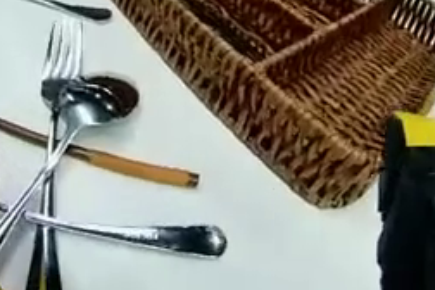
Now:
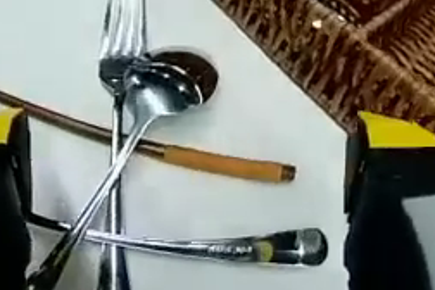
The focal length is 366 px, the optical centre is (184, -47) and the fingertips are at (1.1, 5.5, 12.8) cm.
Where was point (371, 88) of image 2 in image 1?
[267, 113]
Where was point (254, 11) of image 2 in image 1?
[174, 45]
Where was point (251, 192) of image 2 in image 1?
[162, 193]
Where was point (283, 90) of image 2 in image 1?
[194, 112]
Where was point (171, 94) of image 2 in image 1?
[99, 109]
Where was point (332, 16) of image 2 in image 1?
[231, 52]
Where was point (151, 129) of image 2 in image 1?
[80, 137]
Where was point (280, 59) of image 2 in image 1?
[195, 86]
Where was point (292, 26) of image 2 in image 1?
[203, 59]
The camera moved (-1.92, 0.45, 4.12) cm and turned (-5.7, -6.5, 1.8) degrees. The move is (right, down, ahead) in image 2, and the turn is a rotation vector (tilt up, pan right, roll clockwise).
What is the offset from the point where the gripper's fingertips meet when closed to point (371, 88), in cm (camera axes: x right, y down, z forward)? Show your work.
Match in image 1: (267, 113)
Lens distortion: too large to triangulate
Estimated depth ≈ 14.8 cm
Right of the camera ≈ 8.8 cm
Down from the camera ≈ 6.4 cm
Offset = (right, down, depth) - fingertips = (8.8, 6.4, 14.8) - (1.1, 5.5, 12.8) = (7.7, 0.9, 2.0) cm
Between the fingers? no
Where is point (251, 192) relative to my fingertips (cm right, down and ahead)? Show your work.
Match in image 1: (162, 193)
Lens distortion: noticeable, but triangulation still works here
With the camera's turn undone = (162, 193) rotated by (5.7, 6.5, -1.8) degrees = (210, 144)
Disparity in y = 144 - 192 = -48 px
Pixels from centre = 144 - (-47) = 191 px
Depth = (focal length · move down - pixels from centre · move ahead) / disparity = (366 · 0.45 - 191 · 4.12) / (-48) = (164.7 - 786.92) / (-48) = -622.22 / (-48) = 13.0 cm
Right of the camera ≈ 2.8 cm
Down from the camera ≈ 10.2 cm
Offset = (right, down, depth) - fingertips = (2.8, 10.2, 13.0) - (1.1, 5.5, 12.8) = (1.7, 4.7, 0.2) cm
Between the fingers? no
